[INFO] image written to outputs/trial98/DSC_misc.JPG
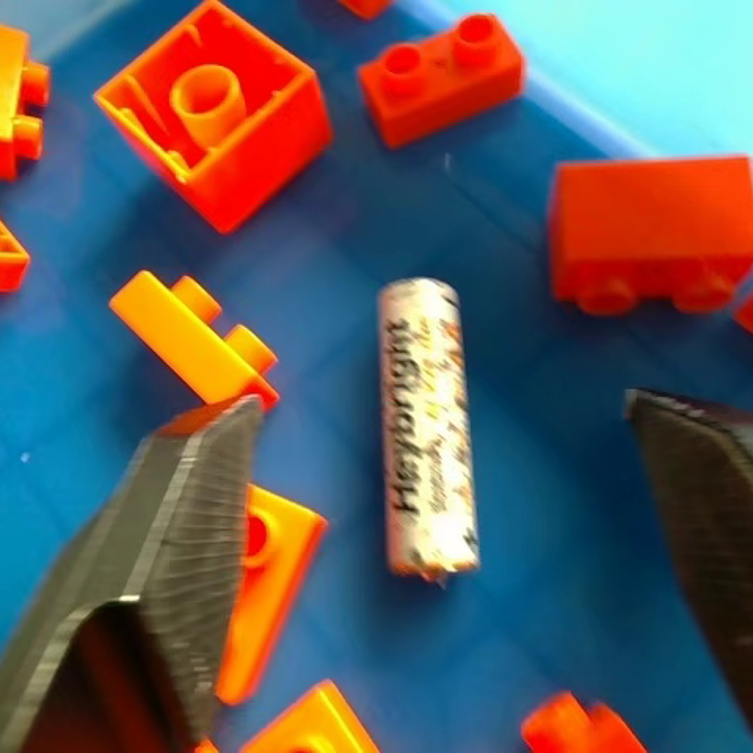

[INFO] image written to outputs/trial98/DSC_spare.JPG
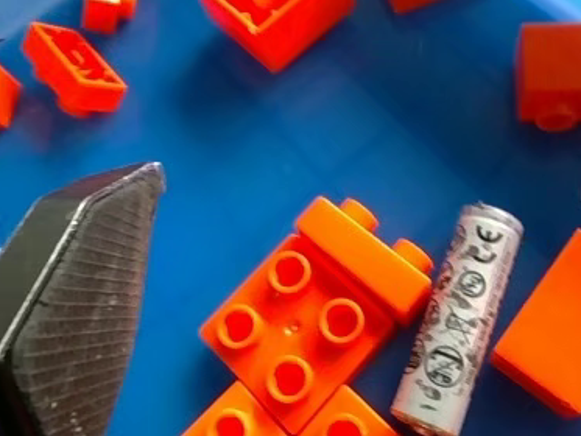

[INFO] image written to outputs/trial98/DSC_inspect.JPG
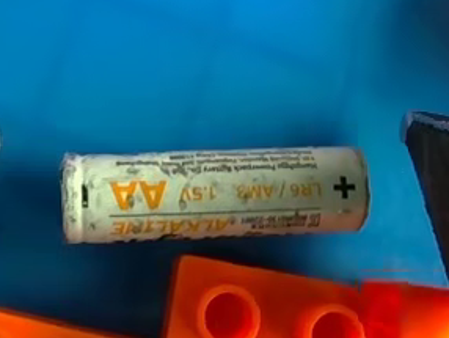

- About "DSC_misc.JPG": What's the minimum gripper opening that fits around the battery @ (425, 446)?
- 1.4cm
